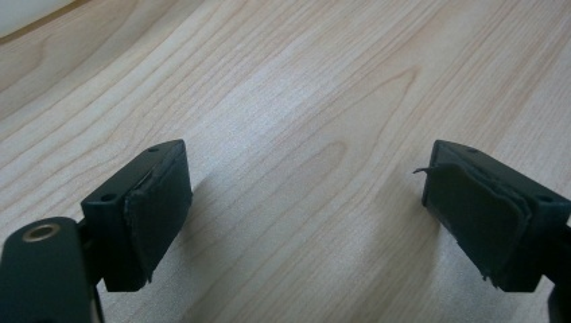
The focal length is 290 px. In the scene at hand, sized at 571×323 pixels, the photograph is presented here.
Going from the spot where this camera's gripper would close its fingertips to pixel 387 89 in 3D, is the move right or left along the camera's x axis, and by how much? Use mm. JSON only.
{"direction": "right", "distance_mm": 32}

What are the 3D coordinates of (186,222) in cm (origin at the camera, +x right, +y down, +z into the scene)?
(-3.3, 2.0, 9.7)

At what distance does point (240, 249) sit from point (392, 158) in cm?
6.3

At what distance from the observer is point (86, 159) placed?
10.6cm

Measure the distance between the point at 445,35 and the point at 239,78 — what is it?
96 millimetres

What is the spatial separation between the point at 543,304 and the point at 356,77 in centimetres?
9.7

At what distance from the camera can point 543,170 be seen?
0.347 ft

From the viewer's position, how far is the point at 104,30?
5.25 inches

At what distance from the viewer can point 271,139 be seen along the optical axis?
110mm

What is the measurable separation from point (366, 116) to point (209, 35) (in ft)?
0.26

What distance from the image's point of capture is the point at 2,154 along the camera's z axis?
0.11m

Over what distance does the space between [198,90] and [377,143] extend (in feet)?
0.24

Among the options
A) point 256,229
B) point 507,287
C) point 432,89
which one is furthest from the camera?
point 432,89

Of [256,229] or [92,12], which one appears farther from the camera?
[92,12]

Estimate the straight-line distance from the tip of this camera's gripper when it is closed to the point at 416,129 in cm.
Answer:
4.3

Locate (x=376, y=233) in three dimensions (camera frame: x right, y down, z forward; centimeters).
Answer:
(3.0, 2.4, 9.6)

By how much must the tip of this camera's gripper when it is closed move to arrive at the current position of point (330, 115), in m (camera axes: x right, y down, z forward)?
(0.008, -0.020, 0.003)

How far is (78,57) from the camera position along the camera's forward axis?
12.7 centimetres

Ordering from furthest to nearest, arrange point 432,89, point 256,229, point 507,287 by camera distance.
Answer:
point 432,89
point 256,229
point 507,287

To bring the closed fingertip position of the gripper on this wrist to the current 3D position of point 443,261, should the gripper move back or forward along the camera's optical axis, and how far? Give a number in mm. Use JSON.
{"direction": "back", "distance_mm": 19}

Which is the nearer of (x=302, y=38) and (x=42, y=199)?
(x=42, y=199)

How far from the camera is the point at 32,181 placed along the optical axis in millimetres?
103

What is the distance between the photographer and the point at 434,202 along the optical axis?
94 mm

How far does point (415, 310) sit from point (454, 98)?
0.08 metres

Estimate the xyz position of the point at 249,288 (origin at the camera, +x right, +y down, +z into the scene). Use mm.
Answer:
(-11, 39, 89)

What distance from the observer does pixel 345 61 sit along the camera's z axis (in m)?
0.13

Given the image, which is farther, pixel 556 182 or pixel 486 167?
pixel 556 182
